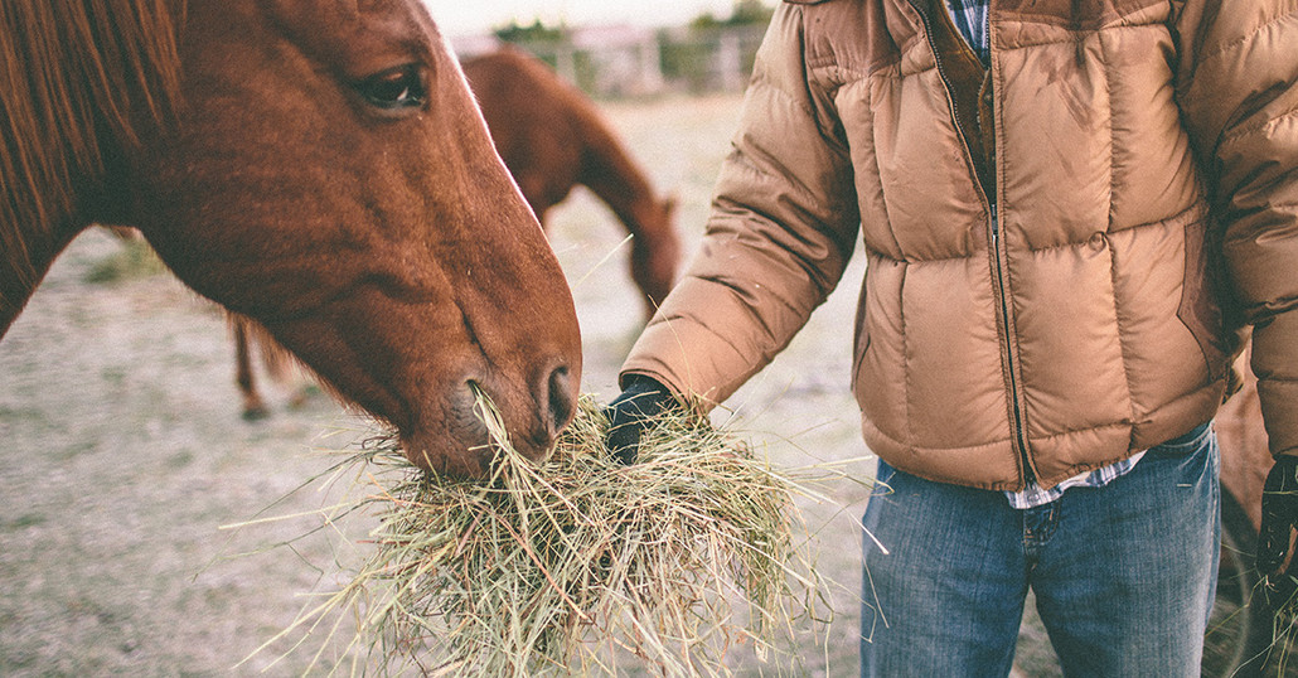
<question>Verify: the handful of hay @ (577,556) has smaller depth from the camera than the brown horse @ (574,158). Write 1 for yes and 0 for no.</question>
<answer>1</answer>
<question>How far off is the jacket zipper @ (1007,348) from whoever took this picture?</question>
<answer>~0.924 m</answer>
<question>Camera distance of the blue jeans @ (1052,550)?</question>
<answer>~0.940 m</answer>
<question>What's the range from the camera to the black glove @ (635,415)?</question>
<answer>~0.970 m</answer>
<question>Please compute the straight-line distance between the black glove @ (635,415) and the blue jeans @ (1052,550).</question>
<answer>~0.466 m</answer>
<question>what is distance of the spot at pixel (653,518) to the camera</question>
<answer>~0.885 m</answer>
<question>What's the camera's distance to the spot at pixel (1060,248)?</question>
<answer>~0.897 m</answer>
